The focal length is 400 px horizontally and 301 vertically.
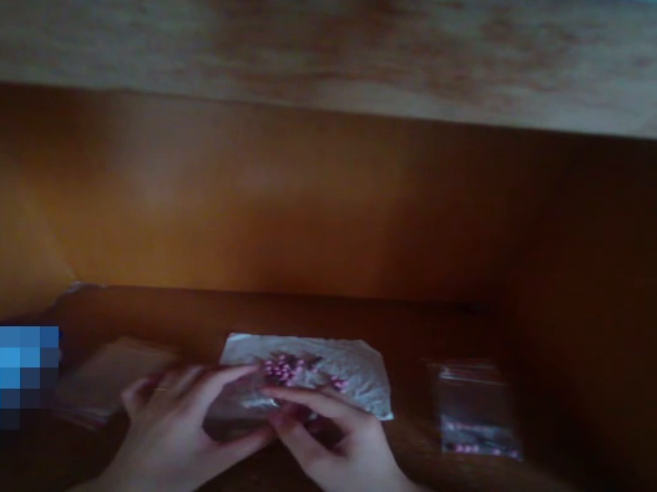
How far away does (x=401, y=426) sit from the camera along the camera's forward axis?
1.060 feet

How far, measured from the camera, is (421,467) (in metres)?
0.276

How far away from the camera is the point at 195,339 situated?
0.426 m

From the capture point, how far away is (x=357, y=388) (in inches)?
14.22

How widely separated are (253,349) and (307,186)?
25.1 centimetres

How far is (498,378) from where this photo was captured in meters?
0.363

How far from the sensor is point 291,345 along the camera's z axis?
16.64 inches

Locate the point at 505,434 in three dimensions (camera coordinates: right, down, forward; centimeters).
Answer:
(15.3, 21.5, 30.5)

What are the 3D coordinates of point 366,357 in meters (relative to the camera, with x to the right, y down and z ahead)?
(0.041, 0.162, 0.412)

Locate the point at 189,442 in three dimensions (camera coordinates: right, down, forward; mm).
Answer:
(-89, 165, 224)

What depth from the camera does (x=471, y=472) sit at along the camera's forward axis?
27.6cm

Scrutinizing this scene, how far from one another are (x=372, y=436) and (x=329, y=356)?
18.2cm

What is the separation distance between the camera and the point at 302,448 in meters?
0.225

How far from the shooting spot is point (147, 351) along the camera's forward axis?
0.372m
